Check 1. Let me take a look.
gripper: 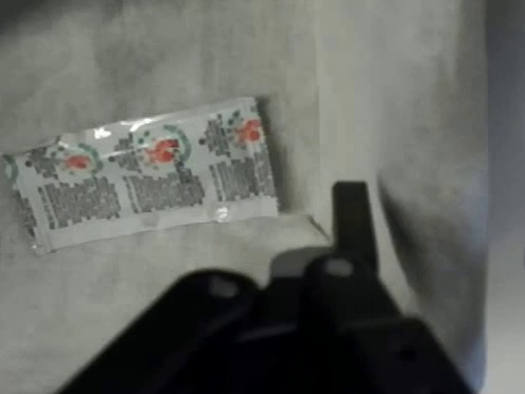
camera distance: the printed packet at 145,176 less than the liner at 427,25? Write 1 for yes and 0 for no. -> 0
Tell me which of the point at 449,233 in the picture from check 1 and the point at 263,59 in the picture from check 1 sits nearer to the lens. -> point at 449,233 in the picture from check 1
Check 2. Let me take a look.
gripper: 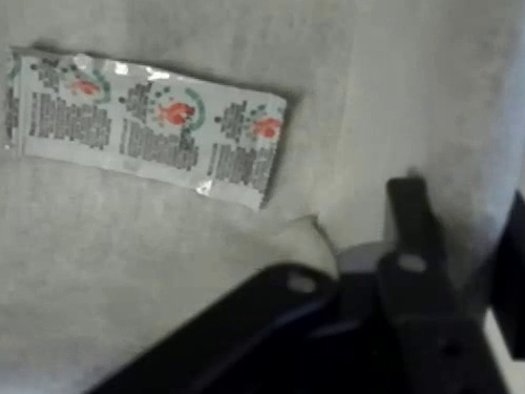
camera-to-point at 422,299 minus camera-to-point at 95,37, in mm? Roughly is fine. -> -109
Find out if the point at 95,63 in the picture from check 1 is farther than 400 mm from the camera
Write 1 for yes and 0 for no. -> 0
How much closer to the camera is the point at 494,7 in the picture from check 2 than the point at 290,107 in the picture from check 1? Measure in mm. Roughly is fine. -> 86
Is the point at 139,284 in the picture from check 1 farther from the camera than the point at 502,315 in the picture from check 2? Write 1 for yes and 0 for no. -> 1
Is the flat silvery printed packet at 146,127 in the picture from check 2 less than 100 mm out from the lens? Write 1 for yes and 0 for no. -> 0
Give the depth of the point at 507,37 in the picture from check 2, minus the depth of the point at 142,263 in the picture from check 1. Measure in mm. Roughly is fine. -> -99
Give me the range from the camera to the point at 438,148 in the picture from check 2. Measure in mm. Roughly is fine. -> 148
